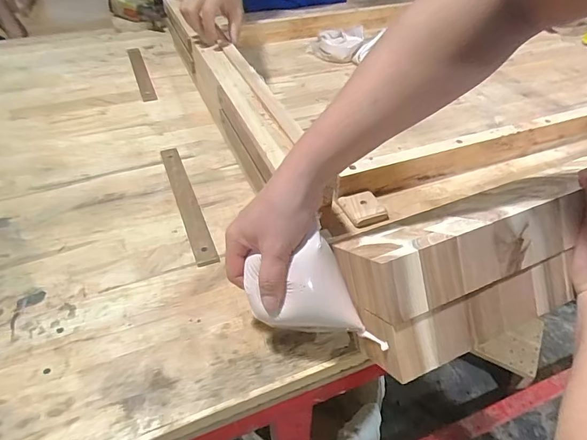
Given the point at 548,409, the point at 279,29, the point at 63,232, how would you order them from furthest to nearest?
1. the point at 548,409
2. the point at 279,29
3. the point at 63,232

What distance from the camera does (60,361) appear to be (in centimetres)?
38.7

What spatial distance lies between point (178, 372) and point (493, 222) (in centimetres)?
31.0

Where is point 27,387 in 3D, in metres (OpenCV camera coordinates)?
(-0.238, 0.150, 0.368)

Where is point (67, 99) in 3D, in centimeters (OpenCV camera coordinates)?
(-40.7, -21.7, 73.9)

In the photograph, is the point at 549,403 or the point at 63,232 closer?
the point at 63,232

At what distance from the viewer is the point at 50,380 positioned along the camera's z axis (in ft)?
1.23

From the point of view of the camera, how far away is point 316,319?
1.187 ft

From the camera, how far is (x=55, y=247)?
0.49 metres

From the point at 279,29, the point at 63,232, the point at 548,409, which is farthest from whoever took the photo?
the point at 548,409

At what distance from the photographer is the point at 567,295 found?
0.38 meters

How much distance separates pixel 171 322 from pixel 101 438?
0.382 ft

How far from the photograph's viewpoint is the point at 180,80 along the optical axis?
814mm

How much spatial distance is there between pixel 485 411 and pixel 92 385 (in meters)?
1.05

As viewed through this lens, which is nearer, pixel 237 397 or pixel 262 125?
pixel 237 397

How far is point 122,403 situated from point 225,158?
377 mm

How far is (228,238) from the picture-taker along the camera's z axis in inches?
14.40

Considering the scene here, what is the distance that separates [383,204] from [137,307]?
33.3 cm

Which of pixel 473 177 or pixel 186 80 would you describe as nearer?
pixel 473 177

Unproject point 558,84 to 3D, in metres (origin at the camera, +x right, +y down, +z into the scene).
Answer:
(0.542, -0.277, 0.840)

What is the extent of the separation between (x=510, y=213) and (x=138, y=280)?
38.2 centimetres

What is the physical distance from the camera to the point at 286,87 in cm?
81.7

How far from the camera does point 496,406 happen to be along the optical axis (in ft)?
3.59
